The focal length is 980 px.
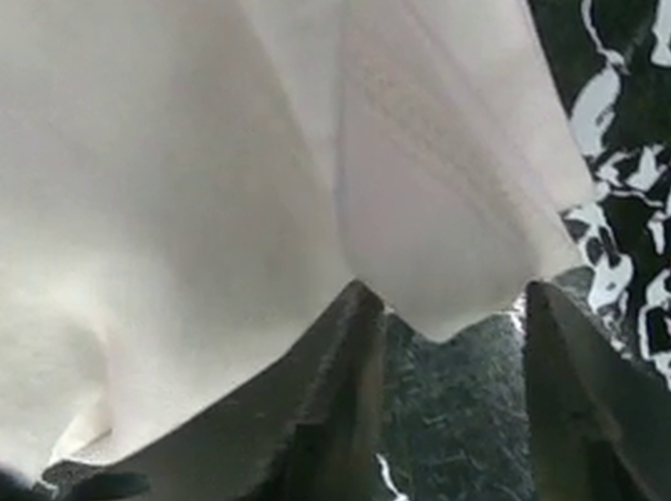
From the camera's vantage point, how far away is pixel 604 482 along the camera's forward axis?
0.078 m

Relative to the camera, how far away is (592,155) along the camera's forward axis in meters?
0.169

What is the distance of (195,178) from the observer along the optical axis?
14.4cm

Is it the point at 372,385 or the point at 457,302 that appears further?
the point at 457,302

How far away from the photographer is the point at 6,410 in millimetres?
148

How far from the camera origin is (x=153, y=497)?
7.5 centimetres

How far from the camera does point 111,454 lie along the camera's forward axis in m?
0.160

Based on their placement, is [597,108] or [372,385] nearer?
[372,385]

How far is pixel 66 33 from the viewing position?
131 millimetres

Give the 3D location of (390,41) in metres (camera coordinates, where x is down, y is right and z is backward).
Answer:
(-0.030, 0.008, -0.139)

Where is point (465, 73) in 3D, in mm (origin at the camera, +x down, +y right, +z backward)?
(-27, 20, -145)

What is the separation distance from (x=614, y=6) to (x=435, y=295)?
2.22 inches

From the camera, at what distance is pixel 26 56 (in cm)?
13.2

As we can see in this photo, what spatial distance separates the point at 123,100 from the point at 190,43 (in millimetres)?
12

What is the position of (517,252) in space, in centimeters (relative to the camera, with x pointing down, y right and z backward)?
(0.0, 3.0, -16.1)

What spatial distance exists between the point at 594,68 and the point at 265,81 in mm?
57

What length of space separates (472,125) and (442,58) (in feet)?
0.040

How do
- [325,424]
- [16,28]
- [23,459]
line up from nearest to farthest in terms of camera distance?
[325,424], [16,28], [23,459]

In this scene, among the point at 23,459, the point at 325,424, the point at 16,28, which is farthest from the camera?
the point at 23,459

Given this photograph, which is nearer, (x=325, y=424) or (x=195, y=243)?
(x=325, y=424)

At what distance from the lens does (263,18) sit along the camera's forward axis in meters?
0.135

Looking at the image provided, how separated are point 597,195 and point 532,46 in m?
0.036

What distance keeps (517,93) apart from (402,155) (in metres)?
0.021
